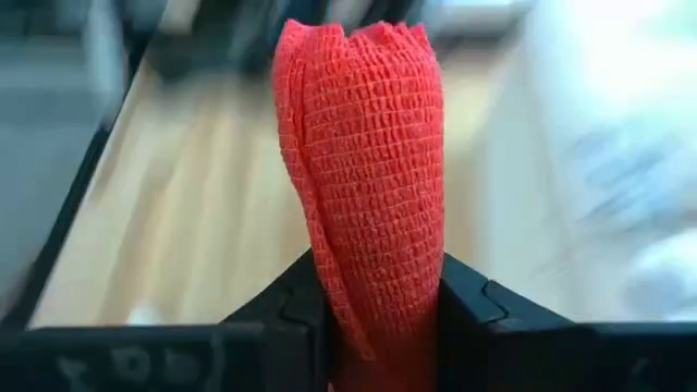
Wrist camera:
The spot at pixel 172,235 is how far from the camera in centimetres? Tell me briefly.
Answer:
37.8 cm.
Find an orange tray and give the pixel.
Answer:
I can't tell, because I don't see any orange tray.
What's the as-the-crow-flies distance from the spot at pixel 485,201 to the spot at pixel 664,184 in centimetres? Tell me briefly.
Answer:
Just about 16.8 cm.
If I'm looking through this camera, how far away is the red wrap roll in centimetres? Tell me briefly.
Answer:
Depth: 6.7 cm.
